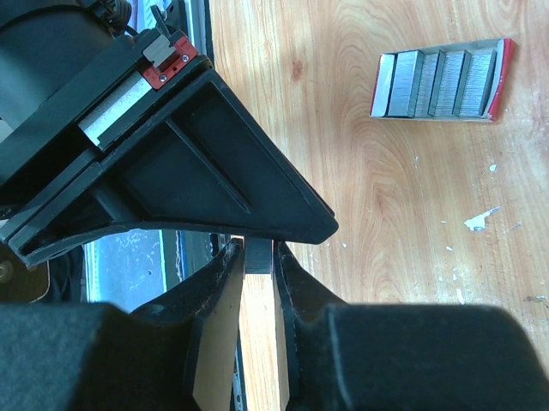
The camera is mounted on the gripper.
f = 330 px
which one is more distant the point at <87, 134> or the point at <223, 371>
The point at <87, 134>, by depth.
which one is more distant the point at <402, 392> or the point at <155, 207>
The point at <155, 207>, by depth.
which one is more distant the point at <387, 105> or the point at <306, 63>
The point at <306, 63>, by depth.
